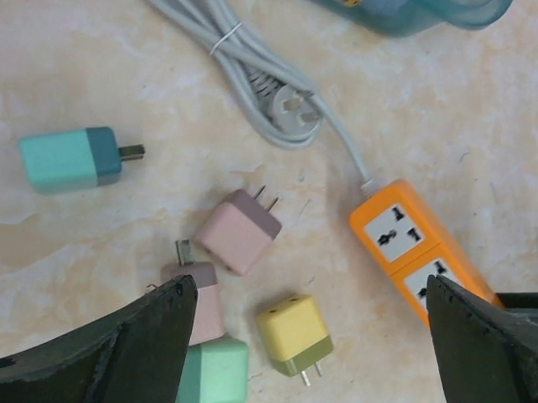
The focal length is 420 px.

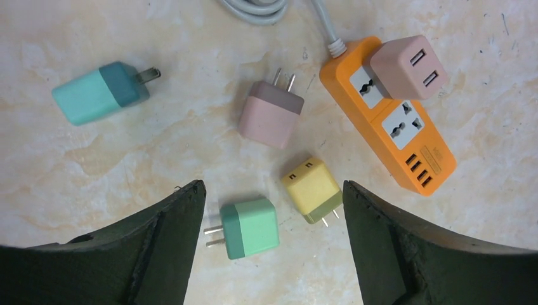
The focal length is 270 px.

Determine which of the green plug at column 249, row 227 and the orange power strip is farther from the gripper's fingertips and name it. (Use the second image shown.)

the orange power strip

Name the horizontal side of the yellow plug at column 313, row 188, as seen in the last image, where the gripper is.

left

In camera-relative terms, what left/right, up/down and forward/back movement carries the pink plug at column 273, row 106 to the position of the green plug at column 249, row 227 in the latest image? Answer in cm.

2.0 cm left, then 9.7 cm down, then 1.4 cm forward

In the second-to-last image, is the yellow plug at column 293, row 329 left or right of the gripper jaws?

left

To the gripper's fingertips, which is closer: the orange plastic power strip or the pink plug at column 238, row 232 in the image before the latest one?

the pink plug

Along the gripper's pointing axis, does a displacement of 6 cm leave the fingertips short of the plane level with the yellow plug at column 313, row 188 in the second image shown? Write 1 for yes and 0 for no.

0

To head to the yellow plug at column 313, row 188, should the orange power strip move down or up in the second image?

down

